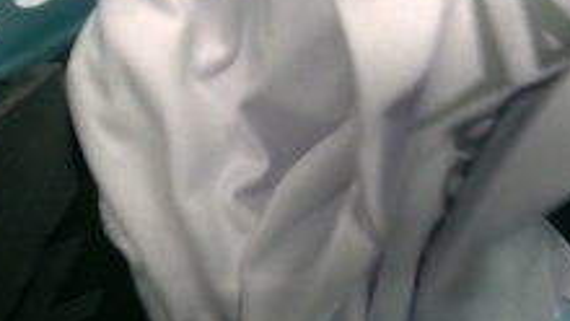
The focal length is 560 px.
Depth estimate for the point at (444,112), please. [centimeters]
~6.6 cm
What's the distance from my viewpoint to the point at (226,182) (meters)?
~0.087 m
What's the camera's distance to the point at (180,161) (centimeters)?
~8.8 cm
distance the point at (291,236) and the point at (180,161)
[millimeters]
~21 mm
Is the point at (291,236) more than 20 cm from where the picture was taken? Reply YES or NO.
NO
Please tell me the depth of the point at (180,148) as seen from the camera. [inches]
~3.5 in
